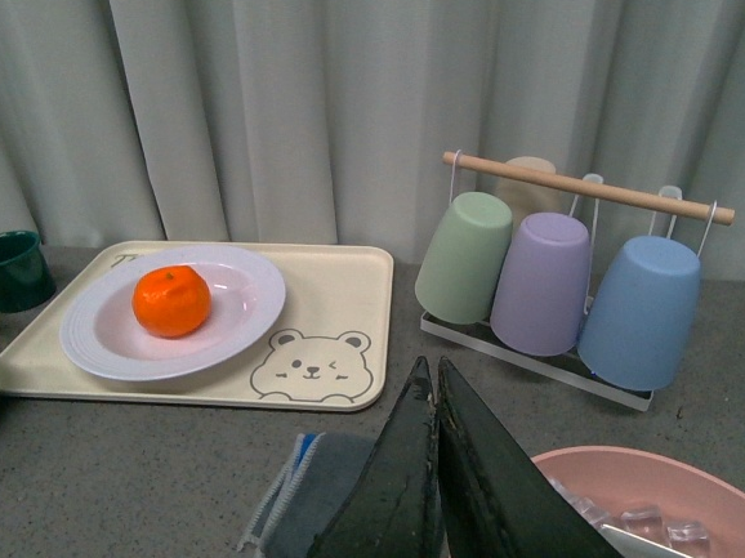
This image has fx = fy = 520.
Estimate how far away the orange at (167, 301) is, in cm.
50.7
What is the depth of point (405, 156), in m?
0.596
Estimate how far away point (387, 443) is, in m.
0.075
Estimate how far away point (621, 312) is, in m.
0.387
